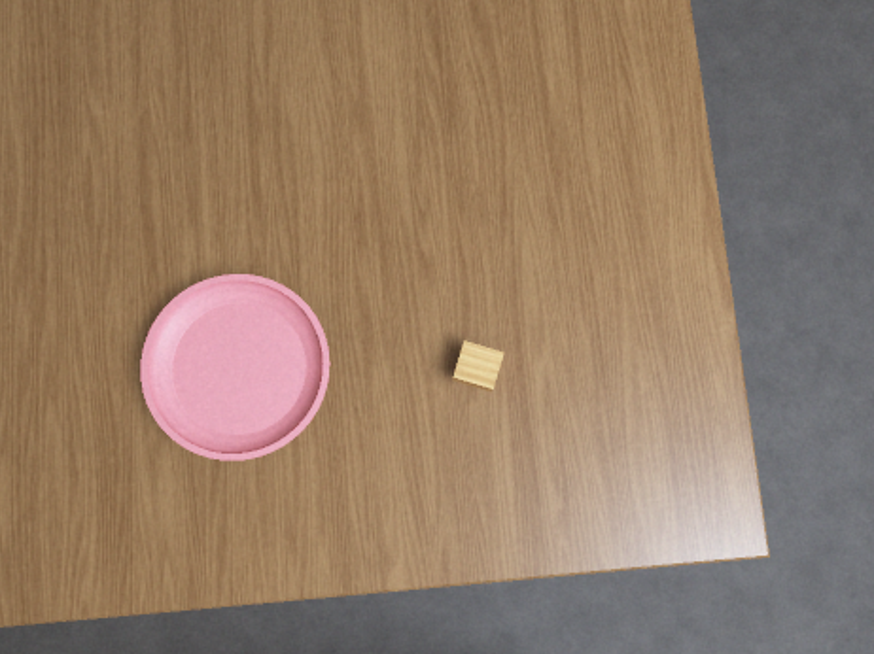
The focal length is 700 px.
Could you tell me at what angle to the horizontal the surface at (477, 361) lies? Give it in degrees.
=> 0 degrees
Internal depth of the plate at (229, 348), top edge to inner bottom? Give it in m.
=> 0.01 metres
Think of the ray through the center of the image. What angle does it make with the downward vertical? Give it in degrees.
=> 12 degrees
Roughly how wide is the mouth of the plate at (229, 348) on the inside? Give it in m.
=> 0.13 metres
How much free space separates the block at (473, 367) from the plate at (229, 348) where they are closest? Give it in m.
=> 0.09 metres
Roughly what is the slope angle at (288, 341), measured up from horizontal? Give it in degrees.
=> 1 degree
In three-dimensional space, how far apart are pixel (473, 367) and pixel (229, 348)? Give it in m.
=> 0.18 metres
